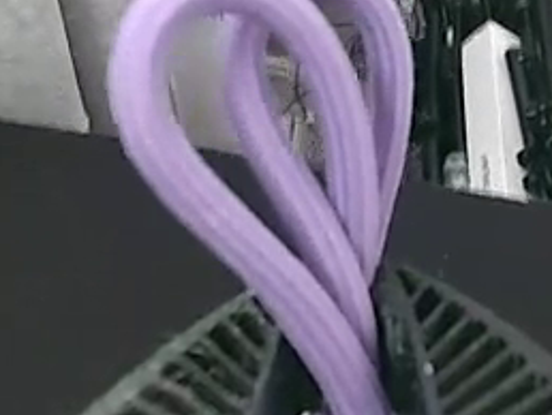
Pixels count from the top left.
Is it pixel (469,377) or pixel (531,306) that's farther from the camera?
Pixel (531,306).
What's the length of the vector from pixel (469,377) to pixel (476,33)? Roughly is fine.
1334 mm.
Which lies at the greater depth: pixel (506,125) or pixel (531,277)?
Pixel (506,125).
Find the distance between pixel (476,33) and the camera. Roughly is fine.
1388 mm.
which one closer to camera, pixel (189,253) or pixel (202,93)?
Pixel (189,253).
